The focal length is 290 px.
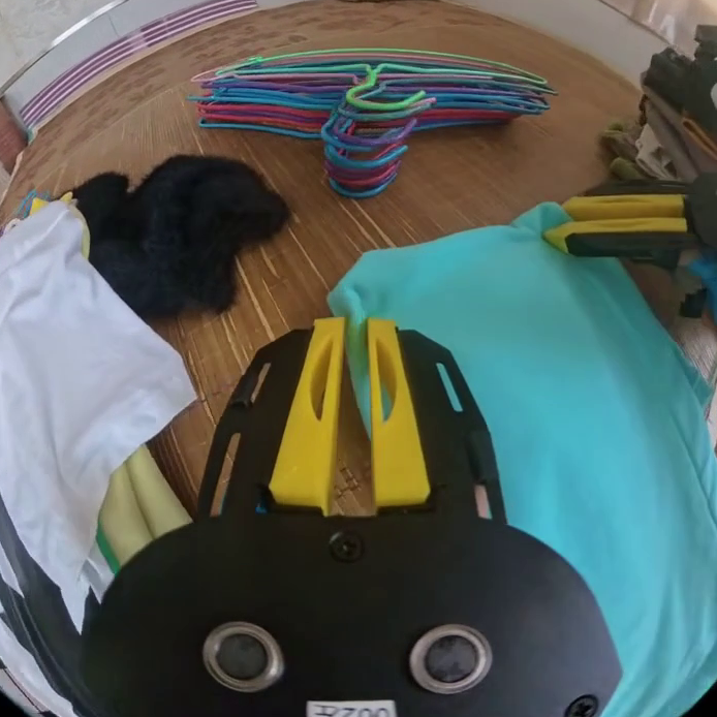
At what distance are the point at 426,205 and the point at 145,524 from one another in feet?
1.09

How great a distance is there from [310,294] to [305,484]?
170 mm

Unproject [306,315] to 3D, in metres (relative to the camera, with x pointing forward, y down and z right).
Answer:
(0.211, -0.031, -0.038)

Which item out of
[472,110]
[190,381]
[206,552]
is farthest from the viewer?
[472,110]

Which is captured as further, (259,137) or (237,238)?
(259,137)

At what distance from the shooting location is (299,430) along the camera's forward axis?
0.256 ft

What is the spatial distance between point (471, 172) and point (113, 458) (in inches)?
15.88

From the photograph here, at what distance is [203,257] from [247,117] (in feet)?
0.82

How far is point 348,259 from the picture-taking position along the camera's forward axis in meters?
0.23

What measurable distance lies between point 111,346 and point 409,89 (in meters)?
0.34

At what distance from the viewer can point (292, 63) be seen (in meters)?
0.23

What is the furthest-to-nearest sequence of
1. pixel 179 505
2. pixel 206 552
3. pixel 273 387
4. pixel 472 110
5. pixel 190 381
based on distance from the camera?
pixel 472 110 > pixel 190 381 > pixel 179 505 > pixel 273 387 > pixel 206 552

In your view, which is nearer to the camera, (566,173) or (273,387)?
(273,387)

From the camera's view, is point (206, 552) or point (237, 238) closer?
point (206, 552)

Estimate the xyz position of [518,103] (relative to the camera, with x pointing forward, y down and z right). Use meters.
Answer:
(0.237, -0.306, 0.201)

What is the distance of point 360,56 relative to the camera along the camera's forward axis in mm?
224

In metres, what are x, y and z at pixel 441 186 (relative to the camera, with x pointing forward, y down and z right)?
(0.251, -0.169, 0.084)

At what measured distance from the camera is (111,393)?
15.3 centimetres

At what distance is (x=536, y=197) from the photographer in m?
0.25

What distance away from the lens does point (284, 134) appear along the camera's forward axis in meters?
0.28

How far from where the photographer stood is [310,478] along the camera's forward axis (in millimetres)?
68

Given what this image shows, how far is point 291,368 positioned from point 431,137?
13.35 inches

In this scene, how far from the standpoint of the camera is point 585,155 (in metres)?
0.28
